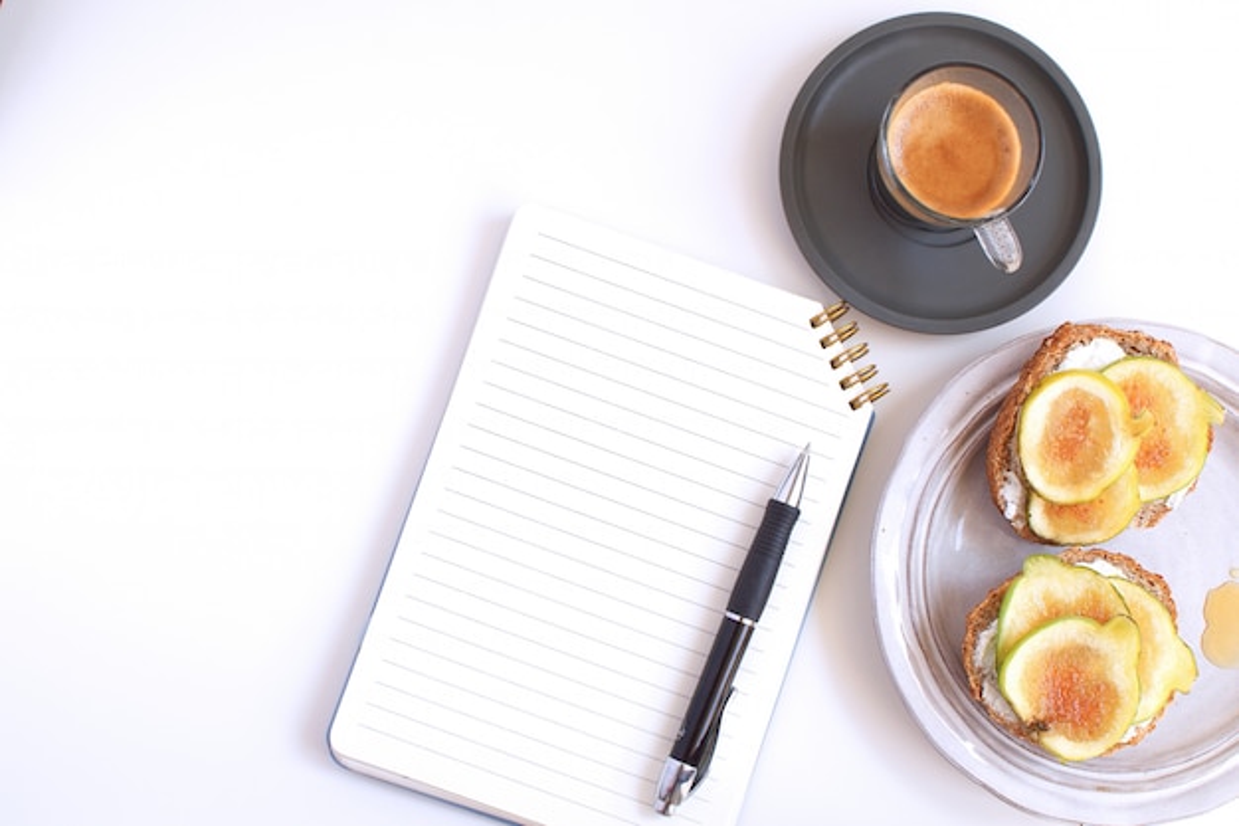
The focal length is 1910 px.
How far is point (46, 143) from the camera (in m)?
0.742
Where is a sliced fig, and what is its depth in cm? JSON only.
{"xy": [1075, 684], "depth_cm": 67.6}
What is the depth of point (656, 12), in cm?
73.9
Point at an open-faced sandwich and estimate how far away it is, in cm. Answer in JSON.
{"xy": [1097, 436], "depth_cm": 68.2}
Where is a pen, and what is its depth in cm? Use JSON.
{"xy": [729, 644], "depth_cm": 70.0}
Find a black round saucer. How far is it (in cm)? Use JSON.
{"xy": [891, 248], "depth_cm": 71.6}
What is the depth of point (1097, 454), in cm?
68.1
